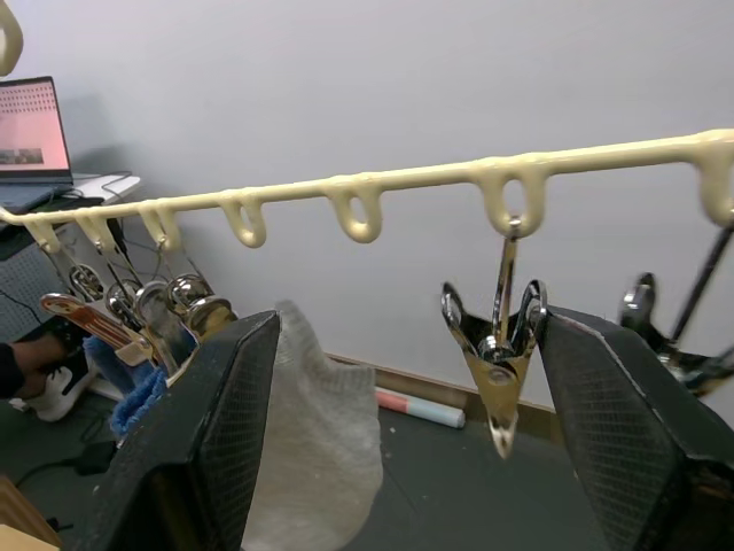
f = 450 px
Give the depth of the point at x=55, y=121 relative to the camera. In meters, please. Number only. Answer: 0.95
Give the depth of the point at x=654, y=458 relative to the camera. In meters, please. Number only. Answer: 0.06
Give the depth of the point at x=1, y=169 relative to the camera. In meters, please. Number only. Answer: 1.03
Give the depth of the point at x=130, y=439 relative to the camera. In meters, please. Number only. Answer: 0.06
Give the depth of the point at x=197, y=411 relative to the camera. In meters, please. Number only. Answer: 0.06
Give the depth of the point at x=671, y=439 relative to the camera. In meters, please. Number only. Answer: 0.06
